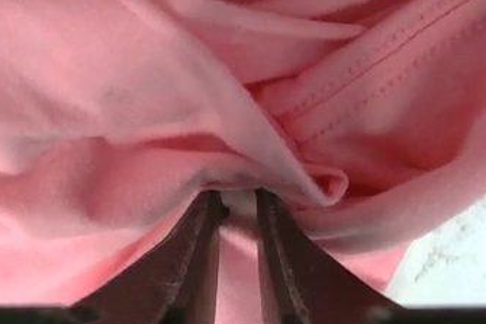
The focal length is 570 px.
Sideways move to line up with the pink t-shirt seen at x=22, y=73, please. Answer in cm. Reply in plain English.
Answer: For the fingers to line up with the pink t-shirt seen at x=22, y=73, the hand should shift 4.5 centimetres left.
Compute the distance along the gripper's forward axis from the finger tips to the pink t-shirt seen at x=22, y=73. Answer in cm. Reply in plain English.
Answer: The fingertips would come level with the pink t-shirt seen at x=22, y=73 after a forward move of 0.6 centimetres.
